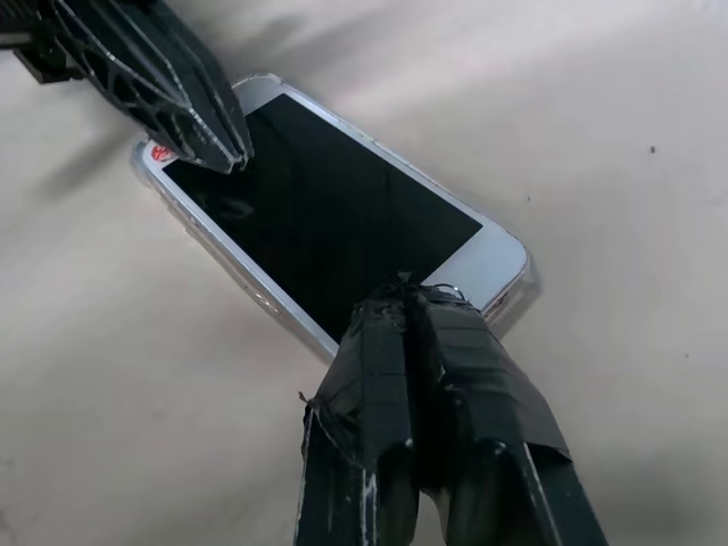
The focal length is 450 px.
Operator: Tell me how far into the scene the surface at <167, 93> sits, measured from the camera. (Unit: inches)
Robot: 4.4 inches
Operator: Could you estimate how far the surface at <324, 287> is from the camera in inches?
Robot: 4.3 inches
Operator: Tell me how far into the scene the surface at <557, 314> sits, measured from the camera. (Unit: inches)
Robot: 4.1 inches
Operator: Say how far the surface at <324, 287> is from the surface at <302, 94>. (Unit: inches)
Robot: 2.7 inches
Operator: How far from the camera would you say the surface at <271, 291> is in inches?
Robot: 4.3 inches
